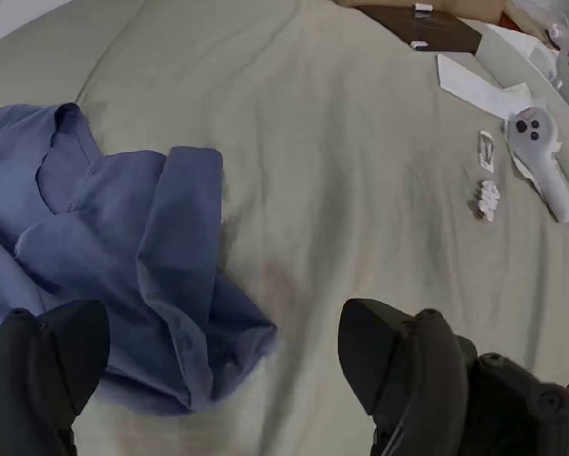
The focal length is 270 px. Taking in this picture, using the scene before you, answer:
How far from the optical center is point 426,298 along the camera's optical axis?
170mm

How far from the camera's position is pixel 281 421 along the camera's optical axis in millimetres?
135

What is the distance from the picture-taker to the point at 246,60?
0.859 ft

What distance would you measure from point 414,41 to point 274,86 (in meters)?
0.25

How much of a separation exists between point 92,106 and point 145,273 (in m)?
0.21

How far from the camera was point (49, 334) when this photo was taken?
0.189 feet

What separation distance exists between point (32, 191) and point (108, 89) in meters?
0.15

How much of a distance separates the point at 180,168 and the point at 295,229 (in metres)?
0.10

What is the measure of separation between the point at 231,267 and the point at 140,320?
0.08m

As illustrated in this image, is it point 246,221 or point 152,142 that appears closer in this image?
point 246,221

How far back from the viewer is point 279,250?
17.8cm

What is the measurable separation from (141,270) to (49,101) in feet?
0.94

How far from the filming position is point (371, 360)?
97mm

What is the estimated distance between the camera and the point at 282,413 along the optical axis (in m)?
0.14

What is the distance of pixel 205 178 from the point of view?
7.78 inches

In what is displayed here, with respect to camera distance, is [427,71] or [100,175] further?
[427,71]

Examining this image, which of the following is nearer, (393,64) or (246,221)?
(246,221)

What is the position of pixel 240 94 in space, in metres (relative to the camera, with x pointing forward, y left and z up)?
(0.236, 0.038, 0.128)

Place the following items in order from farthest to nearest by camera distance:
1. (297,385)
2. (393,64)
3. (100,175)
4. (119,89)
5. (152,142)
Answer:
(393,64), (119,89), (152,142), (100,175), (297,385)

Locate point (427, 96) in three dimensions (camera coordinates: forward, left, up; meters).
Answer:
(0.255, -0.167, 0.135)

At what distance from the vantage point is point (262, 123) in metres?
0.22

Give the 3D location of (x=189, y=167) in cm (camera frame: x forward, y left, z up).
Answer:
(19.7, 7.4, 4.7)

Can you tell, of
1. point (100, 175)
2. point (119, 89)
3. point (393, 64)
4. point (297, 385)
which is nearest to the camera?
point (297, 385)
